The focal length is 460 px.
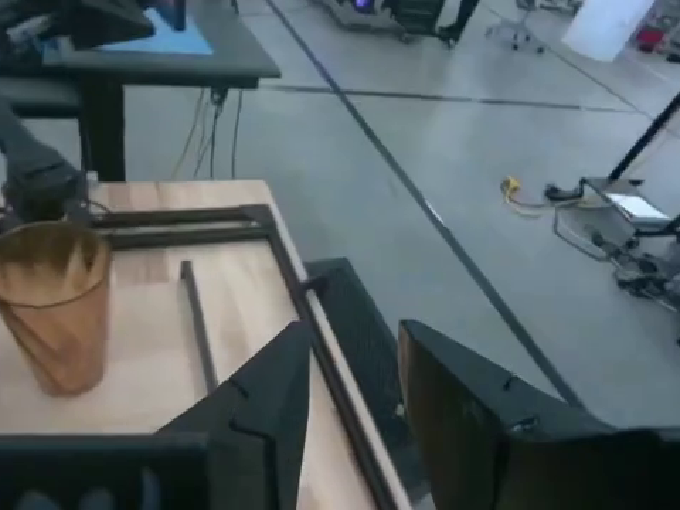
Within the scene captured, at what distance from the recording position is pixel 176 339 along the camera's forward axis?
491 mm

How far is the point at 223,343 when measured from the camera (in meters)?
0.670

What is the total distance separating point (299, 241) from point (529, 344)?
1.117 meters

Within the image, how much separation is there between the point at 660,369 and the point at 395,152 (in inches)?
70.78

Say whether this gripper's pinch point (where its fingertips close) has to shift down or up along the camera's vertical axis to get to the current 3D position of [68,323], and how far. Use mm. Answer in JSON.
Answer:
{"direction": "down", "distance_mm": 37}

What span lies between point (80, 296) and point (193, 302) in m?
0.187

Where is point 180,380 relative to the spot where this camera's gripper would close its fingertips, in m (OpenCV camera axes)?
(-0.167, 0.110, 0.350)

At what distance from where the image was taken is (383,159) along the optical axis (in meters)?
2.870

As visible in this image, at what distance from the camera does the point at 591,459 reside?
4.6 cm

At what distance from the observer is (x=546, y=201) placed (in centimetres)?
303.3

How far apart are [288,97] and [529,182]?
1.722 meters

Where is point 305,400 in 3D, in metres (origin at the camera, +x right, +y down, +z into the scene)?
(-0.007, 0.028, 0.088)

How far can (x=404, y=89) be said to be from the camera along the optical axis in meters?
3.737

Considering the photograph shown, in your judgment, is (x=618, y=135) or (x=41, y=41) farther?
(x=618, y=135)

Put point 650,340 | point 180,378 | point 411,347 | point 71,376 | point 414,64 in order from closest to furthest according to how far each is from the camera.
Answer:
1. point 411,347
2. point 71,376
3. point 180,378
4. point 650,340
5. point 414,64

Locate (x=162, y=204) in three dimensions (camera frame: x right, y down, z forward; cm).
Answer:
(-33.1, -9.4, 83.2)

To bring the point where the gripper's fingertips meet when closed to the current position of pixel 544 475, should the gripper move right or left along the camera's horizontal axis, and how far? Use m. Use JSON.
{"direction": "right", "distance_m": 0.020}

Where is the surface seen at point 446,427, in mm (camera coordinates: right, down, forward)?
(18, 29, 78)

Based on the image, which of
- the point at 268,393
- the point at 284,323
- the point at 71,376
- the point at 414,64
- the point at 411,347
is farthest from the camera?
the point at 414,64

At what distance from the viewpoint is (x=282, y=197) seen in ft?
7.665

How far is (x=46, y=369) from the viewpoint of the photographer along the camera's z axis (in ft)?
1.261

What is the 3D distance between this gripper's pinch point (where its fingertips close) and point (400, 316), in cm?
189.7

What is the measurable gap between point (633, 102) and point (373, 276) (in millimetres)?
4487

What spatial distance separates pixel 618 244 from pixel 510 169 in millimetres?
811

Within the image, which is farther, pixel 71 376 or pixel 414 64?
pixel 414 64

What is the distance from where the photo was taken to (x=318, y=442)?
608 millimetres

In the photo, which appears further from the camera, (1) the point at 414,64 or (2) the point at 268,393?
(1) the point at 414,64
